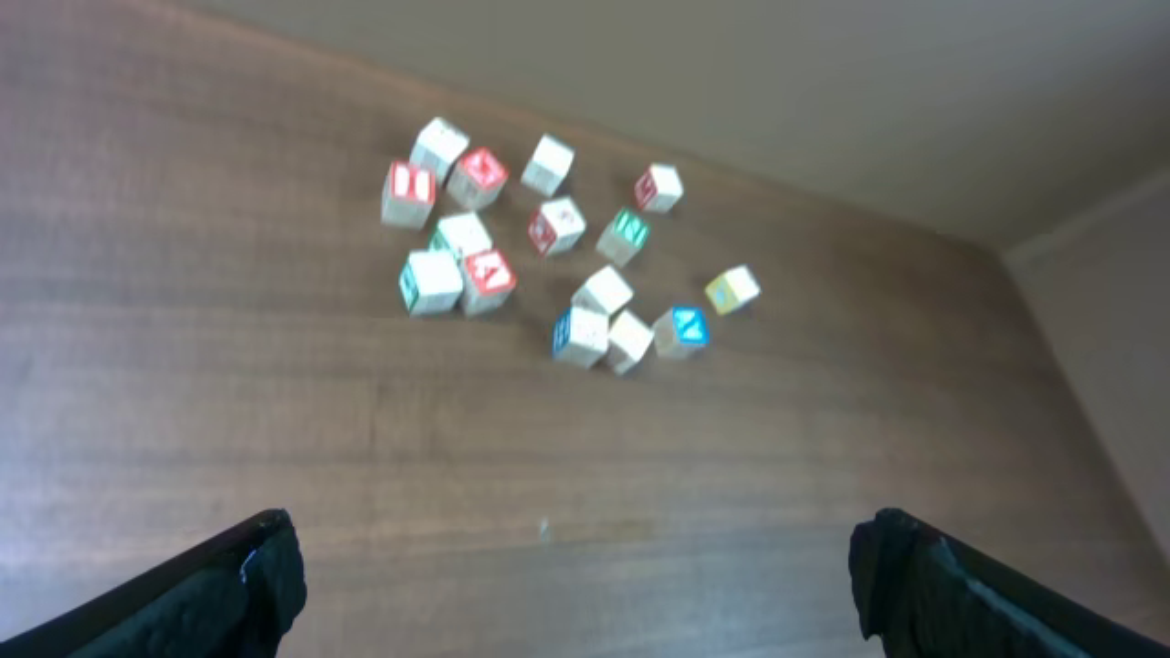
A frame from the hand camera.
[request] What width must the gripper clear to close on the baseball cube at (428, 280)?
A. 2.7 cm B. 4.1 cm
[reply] B. 4.1 cm
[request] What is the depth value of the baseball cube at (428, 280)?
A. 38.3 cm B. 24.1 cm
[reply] A. 38.3 cm
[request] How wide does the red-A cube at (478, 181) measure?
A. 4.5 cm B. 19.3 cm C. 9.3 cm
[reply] A. 4.5 cm
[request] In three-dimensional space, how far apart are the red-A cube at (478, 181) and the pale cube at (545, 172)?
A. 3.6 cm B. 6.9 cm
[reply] B. 6.9 cm
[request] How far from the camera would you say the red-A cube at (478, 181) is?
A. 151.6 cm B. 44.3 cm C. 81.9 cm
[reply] B. 44.3 cm
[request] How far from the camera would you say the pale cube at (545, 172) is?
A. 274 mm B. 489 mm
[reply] B. 489 mm
